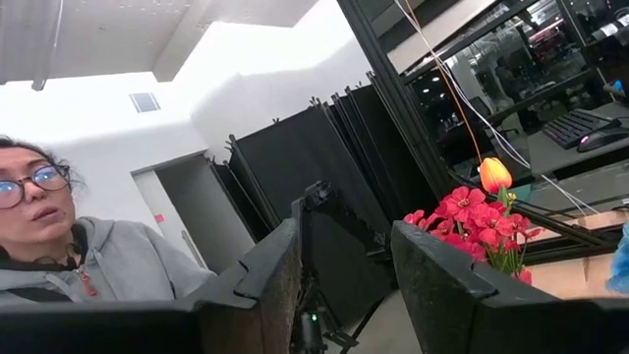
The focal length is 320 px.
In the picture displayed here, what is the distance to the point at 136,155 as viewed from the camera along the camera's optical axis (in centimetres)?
330.9

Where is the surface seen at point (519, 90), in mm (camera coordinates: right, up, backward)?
(2044, 880, -3254)

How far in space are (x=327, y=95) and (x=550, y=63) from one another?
221.7 cm

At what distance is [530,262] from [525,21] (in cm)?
336.1

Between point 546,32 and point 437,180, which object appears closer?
point 437,180

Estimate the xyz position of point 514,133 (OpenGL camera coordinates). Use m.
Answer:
(2.013, 0.450, -3.292)

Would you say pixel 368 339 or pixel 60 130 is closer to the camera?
pixel 368 339

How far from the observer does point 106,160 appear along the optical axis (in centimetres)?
311.8

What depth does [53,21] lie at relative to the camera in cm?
234.0

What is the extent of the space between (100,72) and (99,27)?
0.675 m

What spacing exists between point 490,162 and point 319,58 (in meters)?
3.140

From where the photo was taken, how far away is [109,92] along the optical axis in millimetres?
3339

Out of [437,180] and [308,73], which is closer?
[437,180]

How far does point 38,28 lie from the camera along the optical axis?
2349mm

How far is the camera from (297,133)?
8.834ft

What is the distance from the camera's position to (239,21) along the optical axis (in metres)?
3.434

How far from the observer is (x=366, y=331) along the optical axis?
2462 millimetres
